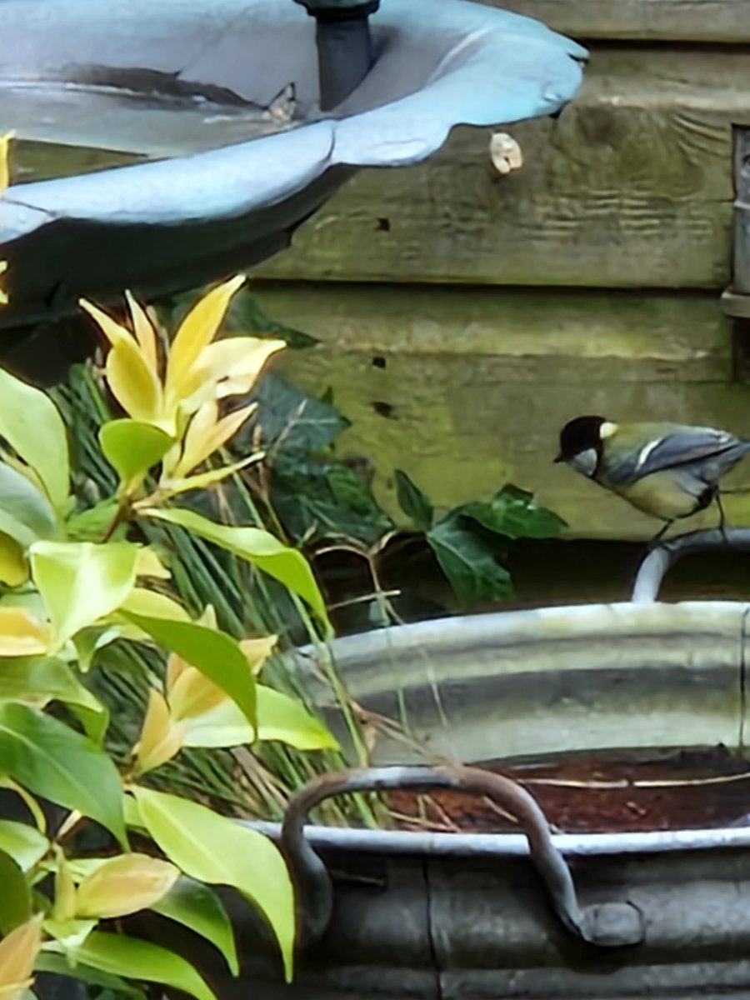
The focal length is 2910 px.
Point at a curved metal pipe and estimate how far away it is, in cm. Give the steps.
Location: (455, 780)
Opposite edges: (284, 819), (641, 915)
Size in the image = √((641 − 284)² + (915 − 819)²) = 370 px
Actual size ≈ 18.4 cm
Distance = focal length × actual size / size in the image = 2910 × 18.4 / 370 = 144.7 cm
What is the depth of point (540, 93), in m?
1.440
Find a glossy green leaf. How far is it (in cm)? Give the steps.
Location: (223, 857)
Opposite edges: (137, 787), (293, 915)
Size in the image = √((293 − 137)² + (915 − 787)²) = 202 px
Actual size ≈ 8.3 cm
Distance = focal length × actual size / size in the image = 2910 × 8.3 / 202 = 119.6 cm
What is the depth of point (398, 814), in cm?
180.4
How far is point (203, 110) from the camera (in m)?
1.661
